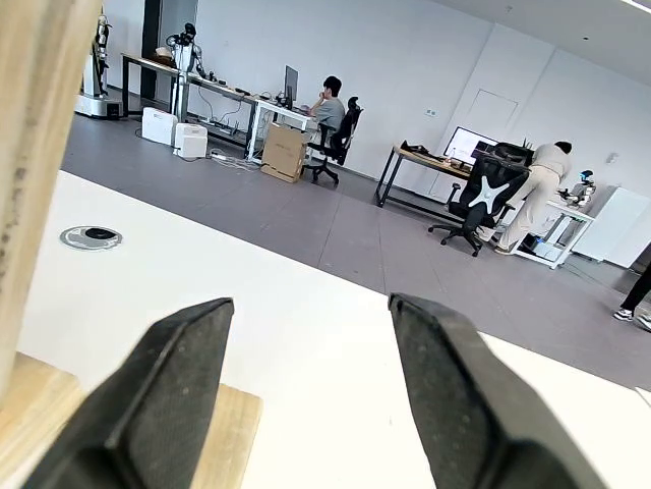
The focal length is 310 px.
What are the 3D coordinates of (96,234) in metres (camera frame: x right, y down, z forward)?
(-0.257, -0.042, 0.355)

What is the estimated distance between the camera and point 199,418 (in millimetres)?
76

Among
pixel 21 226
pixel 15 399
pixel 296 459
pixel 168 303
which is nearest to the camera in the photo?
pixel 21 226

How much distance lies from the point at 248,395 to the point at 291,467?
55mm

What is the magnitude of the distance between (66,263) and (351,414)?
306 mm

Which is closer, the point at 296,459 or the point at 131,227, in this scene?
the point at 296,459

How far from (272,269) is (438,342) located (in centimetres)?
34.2

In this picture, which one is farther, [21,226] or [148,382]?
[21,226]

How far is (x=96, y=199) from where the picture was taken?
0.421 m

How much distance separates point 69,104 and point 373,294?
0.362 metres

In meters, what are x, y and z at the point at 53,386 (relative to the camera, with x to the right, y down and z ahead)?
(-0.143, 0.062, 0.164)

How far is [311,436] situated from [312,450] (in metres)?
0.011

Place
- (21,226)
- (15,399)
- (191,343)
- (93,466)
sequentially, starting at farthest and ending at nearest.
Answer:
(15,399)
(21,226)
(191,343)
(93,466)

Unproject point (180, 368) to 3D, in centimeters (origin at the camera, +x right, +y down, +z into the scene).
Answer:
(-3.0, 2.1, 6.7)

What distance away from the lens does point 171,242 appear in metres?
0.382

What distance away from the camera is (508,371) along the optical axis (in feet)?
0.203

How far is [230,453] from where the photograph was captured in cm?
17.1

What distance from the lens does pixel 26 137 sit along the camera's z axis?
0.091 meters

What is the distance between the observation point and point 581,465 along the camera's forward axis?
0.047 metres

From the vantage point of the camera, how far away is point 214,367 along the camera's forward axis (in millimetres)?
87

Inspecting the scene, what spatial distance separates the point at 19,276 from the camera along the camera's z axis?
0.381 feet

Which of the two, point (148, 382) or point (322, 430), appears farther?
point (322, 430)

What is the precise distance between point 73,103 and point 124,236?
302 millimetres
